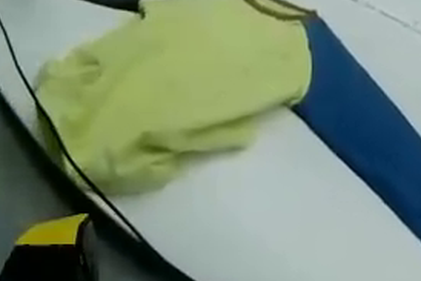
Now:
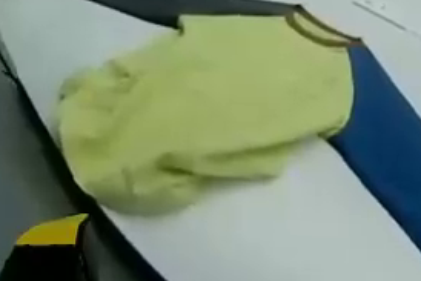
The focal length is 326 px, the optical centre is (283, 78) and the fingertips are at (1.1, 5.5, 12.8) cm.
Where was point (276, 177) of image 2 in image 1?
[247, 147]
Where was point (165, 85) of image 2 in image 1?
[132, 68]
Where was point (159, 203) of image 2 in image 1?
[141, 181]
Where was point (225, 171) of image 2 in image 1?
[199, 145]
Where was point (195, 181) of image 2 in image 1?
[173, 158]
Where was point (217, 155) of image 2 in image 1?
[191, 131]
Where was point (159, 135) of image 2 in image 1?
[132, 118]
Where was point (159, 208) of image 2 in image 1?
[141, 185]
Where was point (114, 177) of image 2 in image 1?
[96, 161]
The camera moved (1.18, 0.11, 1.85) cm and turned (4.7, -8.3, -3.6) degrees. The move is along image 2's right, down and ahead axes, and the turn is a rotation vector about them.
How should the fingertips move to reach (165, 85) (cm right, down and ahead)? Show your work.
Match in image 1: (132, 68)
Lens distortion: too large to triangulate
Depth ≈ 34.7 cm
Right of the camera ≈ -13.2 cm
Down from the camera ≈ 0.7 cm
Offset = (right, down, depth) − fingertips = (-13.2, 0.7, 34.7) − (1.1, 5.5, 12.8) = (-14.3, -4.8, 21.9) cm
Between the fingers? no
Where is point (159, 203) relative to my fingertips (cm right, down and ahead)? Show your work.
Match in image 1: (141, 181)
Lens distortion: too large to triangulate
Depth ≈ 24.8 cm
Right of the camera ≈ -10.5 cm
Down from the camera ≈ 10.6 cm
Offset = (right, down, depth) − fingertips = (-10.5, 10.6, 24.8) − (1.1, 5.5, 12.8) = (-11.6, 5.1, 12.0) cm
Between the fingers? no
